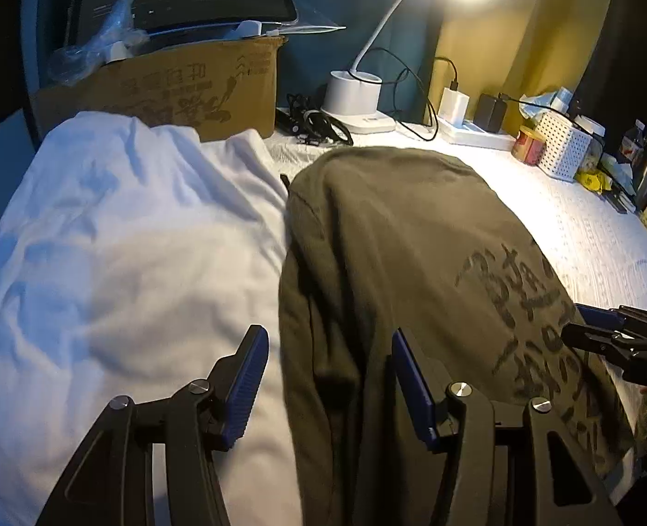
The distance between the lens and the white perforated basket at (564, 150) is 34.9 centimetres.
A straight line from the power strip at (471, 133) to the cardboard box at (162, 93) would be 45.4 centimetres long.
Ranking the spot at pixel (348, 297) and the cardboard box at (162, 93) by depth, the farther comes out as the cardboard box at (162, 93).
